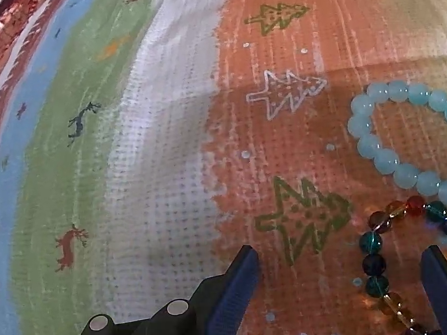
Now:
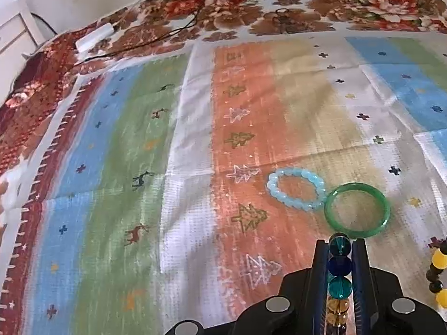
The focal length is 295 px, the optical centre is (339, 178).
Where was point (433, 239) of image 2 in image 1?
out of view
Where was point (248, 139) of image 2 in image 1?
[297, 16]
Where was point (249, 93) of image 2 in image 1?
out of view
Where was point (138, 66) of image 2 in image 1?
out of view
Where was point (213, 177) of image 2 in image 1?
[215, 103]
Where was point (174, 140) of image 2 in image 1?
[150, 32]
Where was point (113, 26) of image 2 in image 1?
out of view
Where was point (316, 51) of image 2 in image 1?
out of view
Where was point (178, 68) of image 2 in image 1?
out of view
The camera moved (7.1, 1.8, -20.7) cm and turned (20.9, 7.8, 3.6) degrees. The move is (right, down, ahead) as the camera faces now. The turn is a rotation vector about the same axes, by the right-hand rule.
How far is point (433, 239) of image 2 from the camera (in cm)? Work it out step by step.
Same point in image 1: out of view, so can't triangulate
Estimated depth ~ 31.5 cm
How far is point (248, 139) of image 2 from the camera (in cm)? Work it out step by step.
Same point in image 1: (297, 16)
Lens distortion: too large to triangulate
Estimated depth ~ 39.8 cm
